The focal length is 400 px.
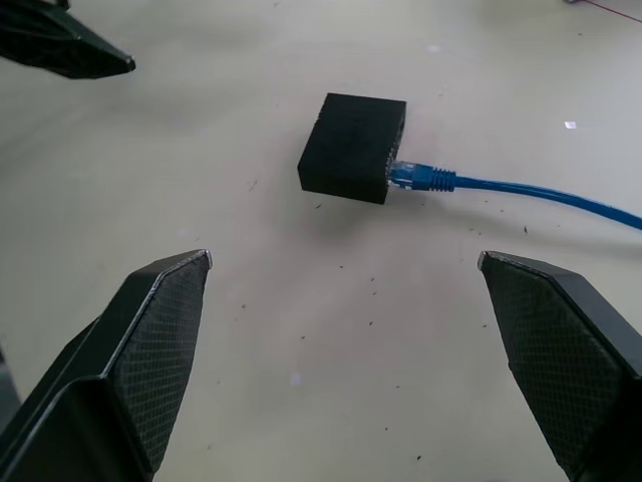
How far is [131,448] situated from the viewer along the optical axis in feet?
0.206

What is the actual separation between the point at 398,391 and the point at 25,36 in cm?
20.7

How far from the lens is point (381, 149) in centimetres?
18.8

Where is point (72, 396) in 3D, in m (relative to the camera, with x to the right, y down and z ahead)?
(-0.034, 0.022, 0.055)

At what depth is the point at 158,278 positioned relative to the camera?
0.074 meters

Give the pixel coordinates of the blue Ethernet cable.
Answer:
(522, 187)

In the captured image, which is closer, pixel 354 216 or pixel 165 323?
pixel 165 323

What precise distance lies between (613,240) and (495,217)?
0.157ft

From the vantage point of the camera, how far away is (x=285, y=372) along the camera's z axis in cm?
15.7

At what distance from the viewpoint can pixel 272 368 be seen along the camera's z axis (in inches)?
6.22

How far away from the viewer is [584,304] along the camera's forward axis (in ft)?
0.222

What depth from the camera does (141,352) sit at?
0.212ft

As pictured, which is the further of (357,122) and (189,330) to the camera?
(357,122)

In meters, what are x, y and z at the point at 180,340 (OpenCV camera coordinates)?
(-0.028, 0.021, 0.081)

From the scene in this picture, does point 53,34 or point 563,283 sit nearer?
point 563,283

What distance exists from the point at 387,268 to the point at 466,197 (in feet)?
0.175

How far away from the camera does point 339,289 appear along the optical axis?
0.176 meters

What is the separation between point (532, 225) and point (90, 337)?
175mm
